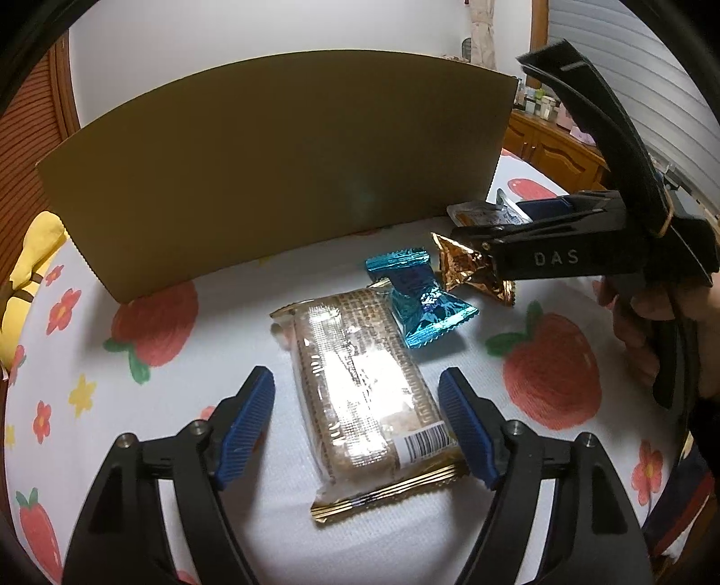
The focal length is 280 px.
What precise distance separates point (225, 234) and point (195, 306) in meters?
0.048

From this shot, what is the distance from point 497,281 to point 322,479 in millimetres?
127

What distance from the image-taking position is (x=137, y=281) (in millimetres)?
143

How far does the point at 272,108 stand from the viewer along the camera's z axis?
10.3cm

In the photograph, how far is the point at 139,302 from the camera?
150 mm

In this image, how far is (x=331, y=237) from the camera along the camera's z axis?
0.185 m

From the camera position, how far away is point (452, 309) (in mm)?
129

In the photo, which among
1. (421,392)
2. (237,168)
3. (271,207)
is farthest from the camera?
(271,207)

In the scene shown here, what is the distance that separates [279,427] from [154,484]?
62 mm

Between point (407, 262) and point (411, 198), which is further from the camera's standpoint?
point (411, 198)

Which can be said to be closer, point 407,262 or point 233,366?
point 233,366

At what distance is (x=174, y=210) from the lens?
0.400ft

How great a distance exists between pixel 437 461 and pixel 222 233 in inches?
6.34

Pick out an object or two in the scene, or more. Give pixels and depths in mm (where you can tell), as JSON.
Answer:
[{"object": "strawberry-print cloth", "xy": [158, 405], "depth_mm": 108}, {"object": "yellow cushion", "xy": [32, 257]}, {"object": "clear-wrapped biscuit pack", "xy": [365, 396]}, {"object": "tall cardboard box", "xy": [279, 171], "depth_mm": 132}, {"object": "blue foil candy", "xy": [416, 299], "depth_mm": 133}, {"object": "orange foil candy", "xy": [473, 270], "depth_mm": 136}]

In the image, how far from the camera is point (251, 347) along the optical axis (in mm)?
134

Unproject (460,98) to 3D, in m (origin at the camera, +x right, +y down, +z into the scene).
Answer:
(0.062, -0.120, 0.126)

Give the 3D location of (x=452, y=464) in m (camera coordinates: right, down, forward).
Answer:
(0.038, 0.066, 0.091)

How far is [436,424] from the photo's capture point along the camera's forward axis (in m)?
0.092
